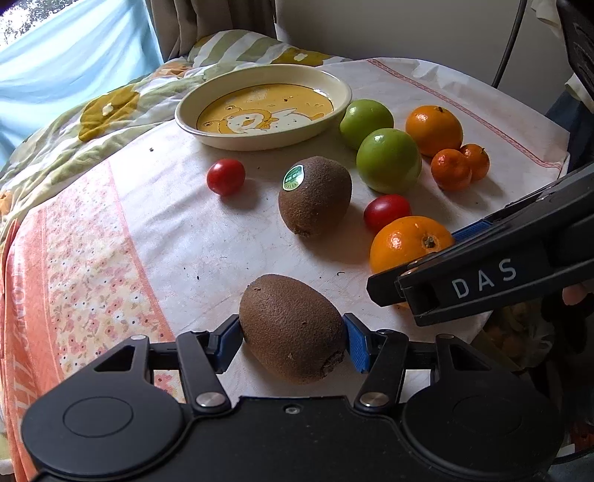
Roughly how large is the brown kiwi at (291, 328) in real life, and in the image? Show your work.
Real size: about 6.2 cm
Edge pixels: (248, 285), (332, 369)
Size in the image = sqrt((332 - 248)^2 + (369 - 285)^2) = 119 px
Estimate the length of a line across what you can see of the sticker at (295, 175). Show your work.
Real size: about 2.0 cm
Edge pixels: (284, 189), (303, 167)
Size in the image = sqrt((303 - 284)^2 + (189 - 167)^2) = 29 px
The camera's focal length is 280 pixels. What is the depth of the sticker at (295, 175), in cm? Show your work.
Distance = focal length * real size / size in the image = 280 * 2.0 / 29 = 19.3 cm
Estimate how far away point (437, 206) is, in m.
0.215
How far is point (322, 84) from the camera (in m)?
0.307
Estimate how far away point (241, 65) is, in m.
0.733
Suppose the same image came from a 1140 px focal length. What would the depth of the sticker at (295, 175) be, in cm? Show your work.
Distance = focal length * real size / size in the image = 1140 * 2.0 / 29 = 78.6 cm
